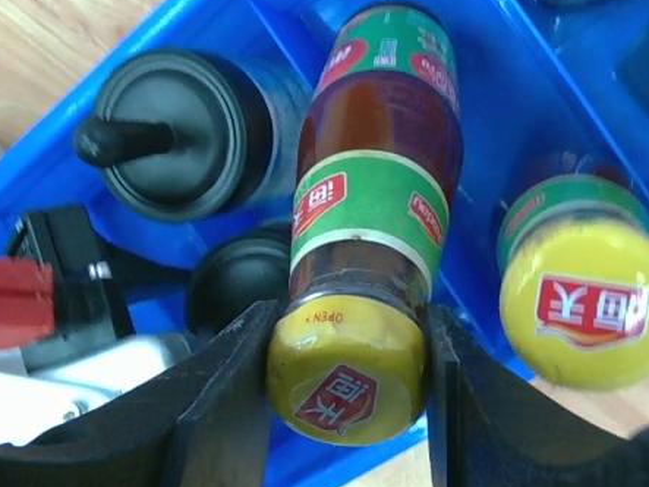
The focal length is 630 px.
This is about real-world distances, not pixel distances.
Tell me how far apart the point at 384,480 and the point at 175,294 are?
16.0cm

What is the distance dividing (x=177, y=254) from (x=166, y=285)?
0.07m

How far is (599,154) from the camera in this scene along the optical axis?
275mm

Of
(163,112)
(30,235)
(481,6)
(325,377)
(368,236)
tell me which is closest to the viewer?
(325,377)

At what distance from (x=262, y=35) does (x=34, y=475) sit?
9.76 inches

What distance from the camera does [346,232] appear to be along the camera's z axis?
0.14 meters

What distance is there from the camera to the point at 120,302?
144 millimetres

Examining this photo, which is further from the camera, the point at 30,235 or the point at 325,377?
the point at 30,235

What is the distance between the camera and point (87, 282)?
141 mm

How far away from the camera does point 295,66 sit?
0.857ft

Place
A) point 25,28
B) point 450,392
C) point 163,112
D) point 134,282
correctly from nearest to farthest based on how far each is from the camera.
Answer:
point 450,392, point 163,112, point 134,282, point 25,28

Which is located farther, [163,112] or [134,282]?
[134,282]

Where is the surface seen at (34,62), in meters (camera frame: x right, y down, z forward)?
(-0.167, -0.105, 0.376)

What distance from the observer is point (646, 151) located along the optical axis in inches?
10.73

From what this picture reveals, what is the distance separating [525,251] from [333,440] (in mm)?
52

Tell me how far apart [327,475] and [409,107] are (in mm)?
164

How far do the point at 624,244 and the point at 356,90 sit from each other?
8.8 centimetres

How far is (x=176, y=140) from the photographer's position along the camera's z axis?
0.728 ft

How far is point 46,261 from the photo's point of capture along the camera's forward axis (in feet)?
0.62

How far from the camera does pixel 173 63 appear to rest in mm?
220

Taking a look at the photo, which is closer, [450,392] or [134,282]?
[450,392]

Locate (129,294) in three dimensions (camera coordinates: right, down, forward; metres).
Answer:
(-0.075, 0.019, 0.251)

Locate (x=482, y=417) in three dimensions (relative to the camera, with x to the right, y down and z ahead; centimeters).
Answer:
(2.0, 2.2, 7.8)
